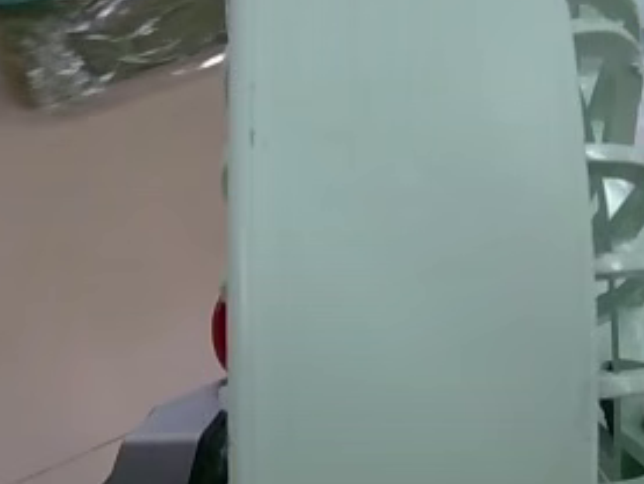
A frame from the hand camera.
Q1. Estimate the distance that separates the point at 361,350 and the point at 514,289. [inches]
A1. 0.4in

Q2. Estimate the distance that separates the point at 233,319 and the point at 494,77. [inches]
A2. 1.0in

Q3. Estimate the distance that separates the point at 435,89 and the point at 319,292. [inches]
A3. 0.7in

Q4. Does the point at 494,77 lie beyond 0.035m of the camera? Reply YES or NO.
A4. YES

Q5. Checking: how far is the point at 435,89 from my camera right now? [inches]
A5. 2.6in

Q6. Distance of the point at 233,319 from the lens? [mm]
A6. 61mm

